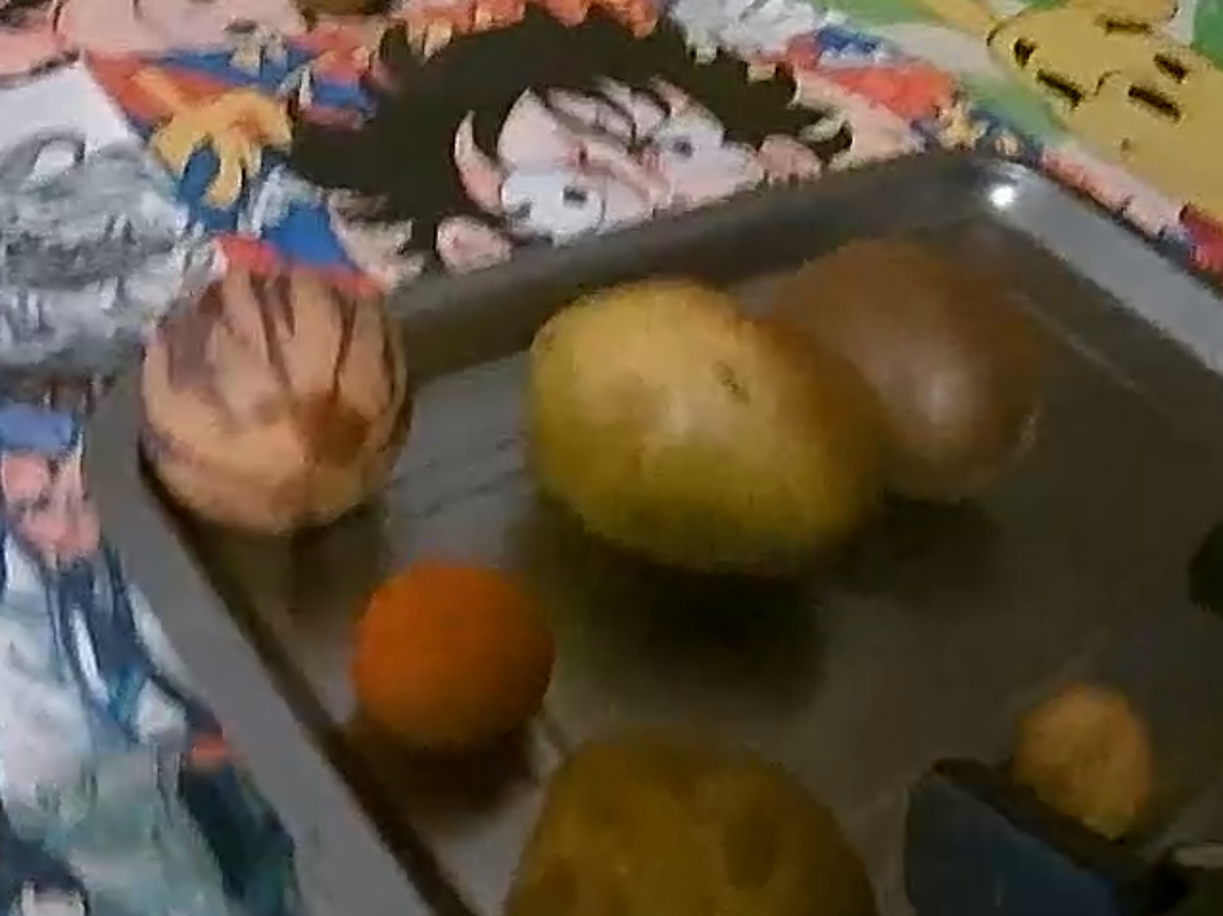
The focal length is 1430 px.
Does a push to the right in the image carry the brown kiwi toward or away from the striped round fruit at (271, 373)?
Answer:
away from
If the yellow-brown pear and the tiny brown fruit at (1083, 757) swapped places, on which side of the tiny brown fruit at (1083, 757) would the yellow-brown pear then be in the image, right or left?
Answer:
right
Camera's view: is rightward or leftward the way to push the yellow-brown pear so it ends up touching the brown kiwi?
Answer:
rightward
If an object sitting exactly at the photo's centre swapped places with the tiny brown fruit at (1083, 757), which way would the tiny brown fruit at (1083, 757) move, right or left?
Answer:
left
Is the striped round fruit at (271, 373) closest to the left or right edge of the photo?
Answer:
left
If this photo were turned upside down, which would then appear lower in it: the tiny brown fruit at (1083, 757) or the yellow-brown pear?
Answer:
the yellow-brown pear
